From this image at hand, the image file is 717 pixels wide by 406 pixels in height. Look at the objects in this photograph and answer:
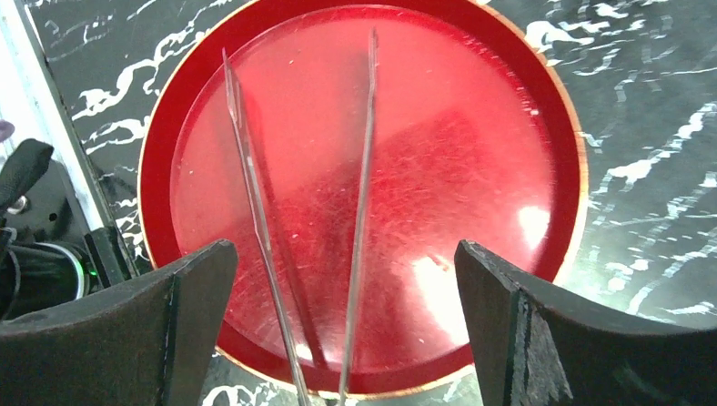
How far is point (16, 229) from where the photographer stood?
0.954 ft

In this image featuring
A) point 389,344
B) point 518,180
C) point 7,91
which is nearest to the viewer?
point 389,344

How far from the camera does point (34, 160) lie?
25.9 cm

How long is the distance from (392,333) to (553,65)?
0.238 m

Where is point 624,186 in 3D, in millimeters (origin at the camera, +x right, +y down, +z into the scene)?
(191, -12, 279)

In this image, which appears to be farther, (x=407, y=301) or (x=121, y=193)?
(x=121, y=193)

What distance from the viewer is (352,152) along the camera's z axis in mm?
291

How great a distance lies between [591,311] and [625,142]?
26.7cm

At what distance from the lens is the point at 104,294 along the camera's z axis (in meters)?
0.094

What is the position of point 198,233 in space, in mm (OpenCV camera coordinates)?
(-114, 22, 282)

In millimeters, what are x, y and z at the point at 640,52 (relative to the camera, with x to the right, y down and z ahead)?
(222, -119, 304)

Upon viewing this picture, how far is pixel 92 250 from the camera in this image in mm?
284

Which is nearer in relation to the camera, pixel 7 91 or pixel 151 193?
pixel 151 193

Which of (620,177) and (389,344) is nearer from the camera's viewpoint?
(389,344)

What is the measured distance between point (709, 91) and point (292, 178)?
322 millimetres

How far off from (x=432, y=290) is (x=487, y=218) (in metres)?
0.064

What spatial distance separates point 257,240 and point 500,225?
0.171 metres

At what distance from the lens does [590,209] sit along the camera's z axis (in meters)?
0.276

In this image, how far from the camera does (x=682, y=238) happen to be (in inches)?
10.54

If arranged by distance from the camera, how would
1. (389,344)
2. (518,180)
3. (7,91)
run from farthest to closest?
(7,91)
(518,180)
(389,344)

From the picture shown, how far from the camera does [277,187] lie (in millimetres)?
288

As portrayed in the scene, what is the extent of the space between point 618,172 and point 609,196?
0.79 inches

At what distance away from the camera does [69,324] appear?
0.233ft
